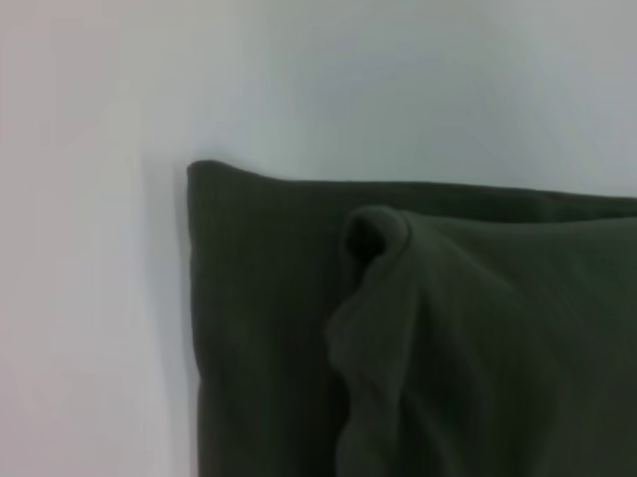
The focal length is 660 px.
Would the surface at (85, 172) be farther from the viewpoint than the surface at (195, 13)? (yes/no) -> no
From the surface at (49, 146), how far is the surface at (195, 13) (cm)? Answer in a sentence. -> The direct distance between the surface at (49, 146) and the surface at (195, 13) works out to 7.2 centimetres.
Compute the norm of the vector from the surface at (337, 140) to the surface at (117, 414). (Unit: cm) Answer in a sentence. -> The segment joining the surface at (337, 140) and the surface at (117, 414) has a length of 11.8 centimetres.
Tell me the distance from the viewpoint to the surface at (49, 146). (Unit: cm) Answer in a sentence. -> The surface at (49, 146) appears at a camera distance of 19.4 centimetres.
